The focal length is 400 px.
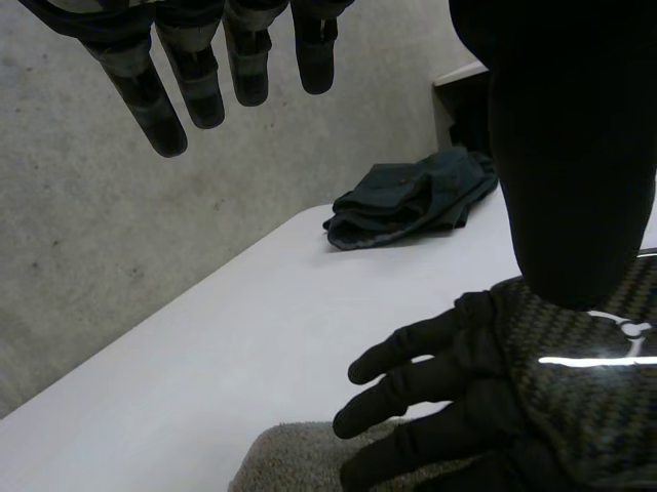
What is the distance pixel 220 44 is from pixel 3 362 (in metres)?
0.65

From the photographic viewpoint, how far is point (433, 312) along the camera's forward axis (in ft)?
1.30

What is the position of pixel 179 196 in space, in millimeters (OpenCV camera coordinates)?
(-267, -95, 714)

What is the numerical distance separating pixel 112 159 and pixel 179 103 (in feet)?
0.55

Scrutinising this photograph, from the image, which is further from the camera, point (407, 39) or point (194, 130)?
point (407, 39)

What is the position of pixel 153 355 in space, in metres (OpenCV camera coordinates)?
(-0.227, 0.136, 0.516)

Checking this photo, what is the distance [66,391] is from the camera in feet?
1.68

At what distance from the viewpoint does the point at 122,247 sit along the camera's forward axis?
2.071ft

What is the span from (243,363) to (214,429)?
8.9 centimetres

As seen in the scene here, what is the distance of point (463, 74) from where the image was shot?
1.58 m

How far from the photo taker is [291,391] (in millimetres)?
355

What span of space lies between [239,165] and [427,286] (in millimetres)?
529

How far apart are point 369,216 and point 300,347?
254mm

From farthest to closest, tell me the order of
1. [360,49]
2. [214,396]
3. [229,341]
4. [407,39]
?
[407,39]
[360,49]
[229,341]
[214,396]

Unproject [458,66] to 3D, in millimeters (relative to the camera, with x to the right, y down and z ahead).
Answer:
(613, -875, 1906)

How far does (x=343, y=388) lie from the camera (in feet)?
1.10

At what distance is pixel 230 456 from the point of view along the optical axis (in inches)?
12.04

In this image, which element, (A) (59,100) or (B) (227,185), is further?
(B) (227,185)

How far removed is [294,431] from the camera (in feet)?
0.89

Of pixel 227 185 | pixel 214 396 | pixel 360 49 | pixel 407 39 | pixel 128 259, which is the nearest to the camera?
pixel 214 396

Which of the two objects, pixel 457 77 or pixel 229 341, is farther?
pixel 457 77

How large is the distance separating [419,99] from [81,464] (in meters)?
1.51

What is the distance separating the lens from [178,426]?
35.9 cm
